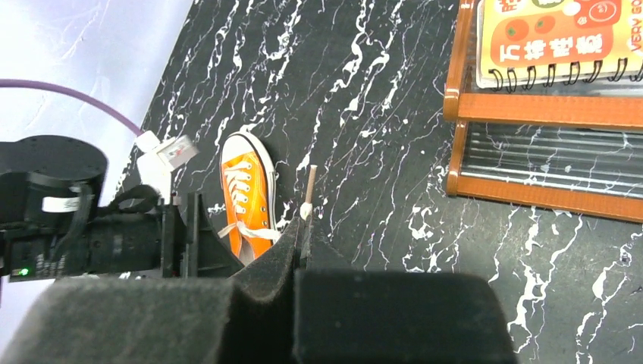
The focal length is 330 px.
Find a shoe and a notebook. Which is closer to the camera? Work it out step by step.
Shoe: pixel (249, 174), depth ≈ 46.8 cm
Notebook: pixel (550, 41), depth ≈ 23.1 cm
Depths: 23.1 < 46.8
Closer to the camera: notebook
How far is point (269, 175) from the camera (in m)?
0.483
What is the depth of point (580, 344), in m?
0.325
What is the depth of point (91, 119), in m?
0.622
